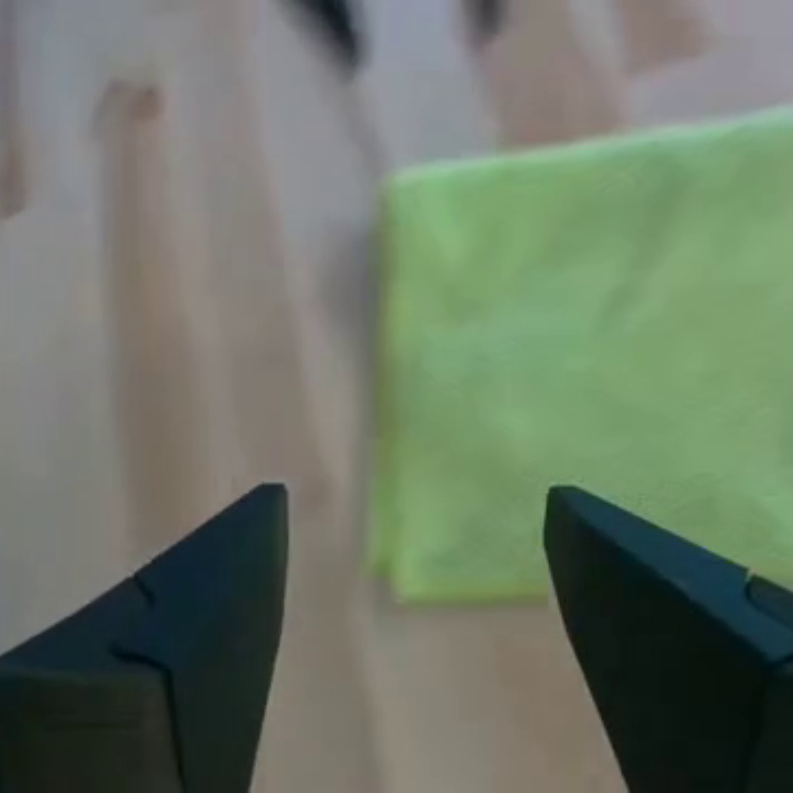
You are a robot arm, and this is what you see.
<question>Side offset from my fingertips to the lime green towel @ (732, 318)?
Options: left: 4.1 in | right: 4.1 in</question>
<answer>right: 4.1 in</answer>
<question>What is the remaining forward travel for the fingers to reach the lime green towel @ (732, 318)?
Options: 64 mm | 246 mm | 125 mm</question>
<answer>125 mm</answer>
